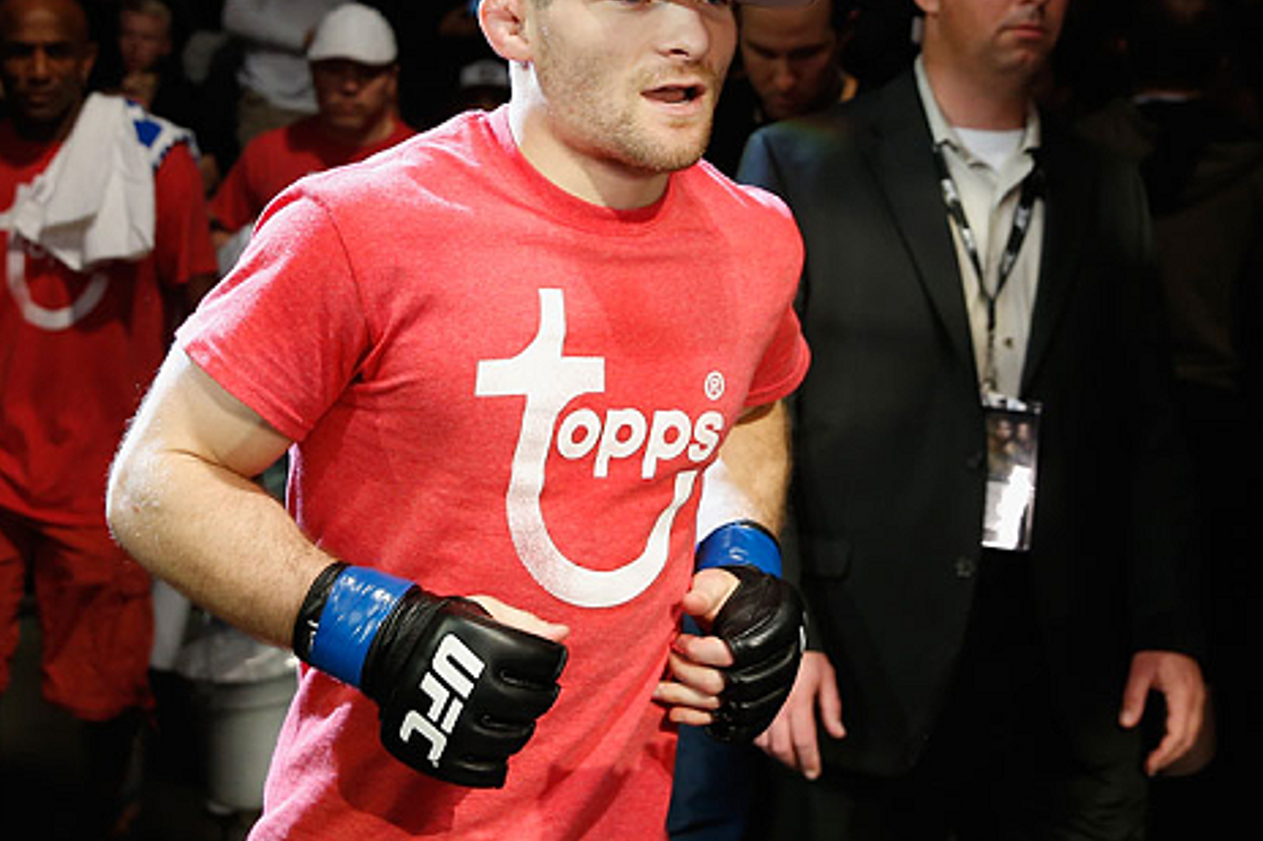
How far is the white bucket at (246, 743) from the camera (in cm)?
419.1
